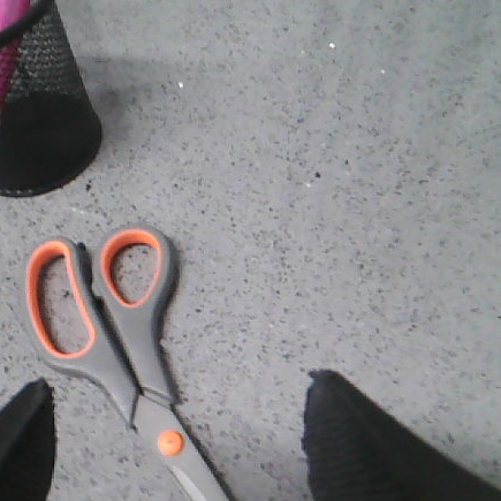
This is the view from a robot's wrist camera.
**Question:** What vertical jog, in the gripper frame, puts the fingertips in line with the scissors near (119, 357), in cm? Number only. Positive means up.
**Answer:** -5.4

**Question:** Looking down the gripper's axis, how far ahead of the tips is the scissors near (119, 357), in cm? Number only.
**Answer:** 11.9

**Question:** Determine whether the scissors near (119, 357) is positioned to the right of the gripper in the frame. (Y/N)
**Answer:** N

